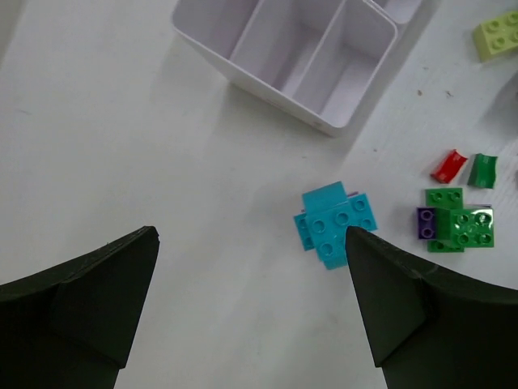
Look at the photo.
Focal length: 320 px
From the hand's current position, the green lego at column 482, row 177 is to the right.
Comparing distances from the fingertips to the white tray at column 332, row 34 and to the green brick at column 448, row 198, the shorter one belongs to the white tray.
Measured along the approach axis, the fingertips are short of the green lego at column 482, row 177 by 12.0 cm.
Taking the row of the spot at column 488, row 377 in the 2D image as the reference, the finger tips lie above it.
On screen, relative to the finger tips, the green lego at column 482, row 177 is higher.
